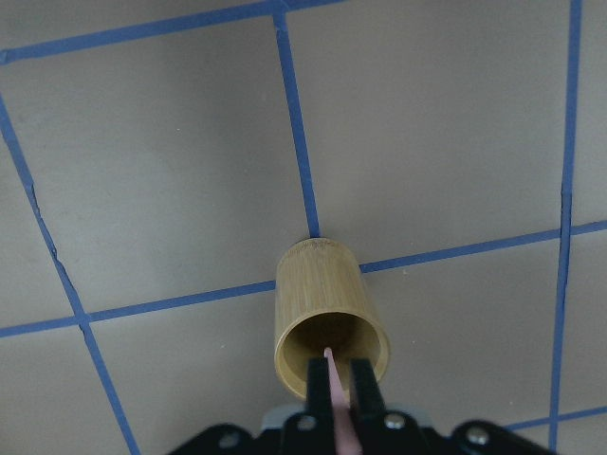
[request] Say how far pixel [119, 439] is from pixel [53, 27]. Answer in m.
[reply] 0.421 metres
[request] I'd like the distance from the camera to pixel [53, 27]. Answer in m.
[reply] 0.349 metres
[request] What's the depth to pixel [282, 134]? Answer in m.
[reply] 0.387 metres
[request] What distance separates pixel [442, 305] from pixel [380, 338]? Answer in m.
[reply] 0.148 metres
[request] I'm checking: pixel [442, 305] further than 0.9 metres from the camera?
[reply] No
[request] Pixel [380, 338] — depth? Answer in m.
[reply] 0.332 metres
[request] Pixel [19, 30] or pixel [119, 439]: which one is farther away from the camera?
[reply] Pixel [119, 439]
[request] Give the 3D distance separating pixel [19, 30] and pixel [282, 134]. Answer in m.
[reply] 0.224 metres
